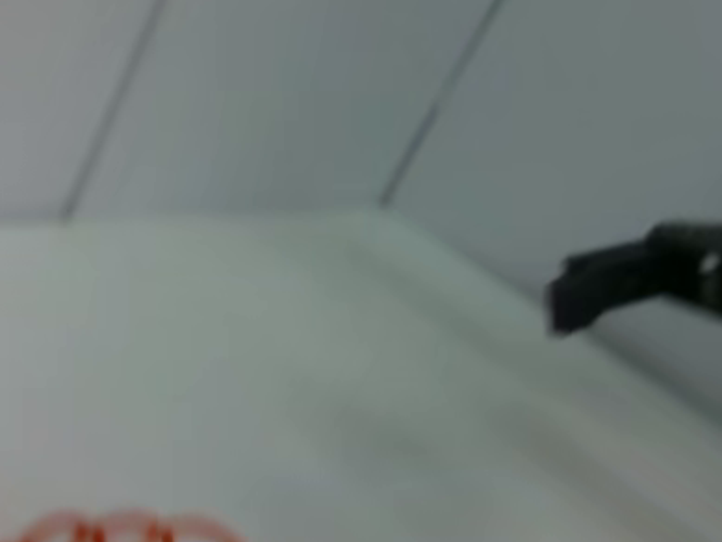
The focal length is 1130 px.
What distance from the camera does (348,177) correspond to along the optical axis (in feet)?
2.862

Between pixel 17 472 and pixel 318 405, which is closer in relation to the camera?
pixel 17 472

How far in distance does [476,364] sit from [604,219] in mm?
203

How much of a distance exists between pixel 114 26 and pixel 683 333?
0.511 m

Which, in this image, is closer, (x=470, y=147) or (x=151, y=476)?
(x=151, y=476)

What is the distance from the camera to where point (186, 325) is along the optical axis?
0.617m

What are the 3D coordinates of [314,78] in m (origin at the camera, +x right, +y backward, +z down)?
(-0.031, -0.760, -0.128)

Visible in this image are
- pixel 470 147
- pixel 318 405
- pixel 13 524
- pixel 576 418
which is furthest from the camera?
pixel 470 147

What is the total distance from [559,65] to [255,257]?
0.313m

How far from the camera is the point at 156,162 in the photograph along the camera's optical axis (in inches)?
26.53

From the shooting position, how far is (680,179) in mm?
874

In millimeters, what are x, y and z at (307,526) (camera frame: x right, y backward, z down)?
(-24, -502, 114)

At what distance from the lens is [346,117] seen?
820mm

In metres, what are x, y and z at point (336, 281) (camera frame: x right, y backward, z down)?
(-0.017, -0.780, 0.007)

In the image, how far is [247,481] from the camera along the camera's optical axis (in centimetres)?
51.1

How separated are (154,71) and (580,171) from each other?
40.0 cm

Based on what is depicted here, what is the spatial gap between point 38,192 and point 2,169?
1.29 inches

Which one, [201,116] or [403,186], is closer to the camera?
[201,116]

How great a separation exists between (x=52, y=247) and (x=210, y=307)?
9.6cm

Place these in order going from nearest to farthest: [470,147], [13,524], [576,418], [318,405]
[13,524] → [318,405] → [576,418] → [470,147]

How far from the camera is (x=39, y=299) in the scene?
567mm

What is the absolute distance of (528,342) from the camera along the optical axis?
846mm

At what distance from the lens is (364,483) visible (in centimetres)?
55.8
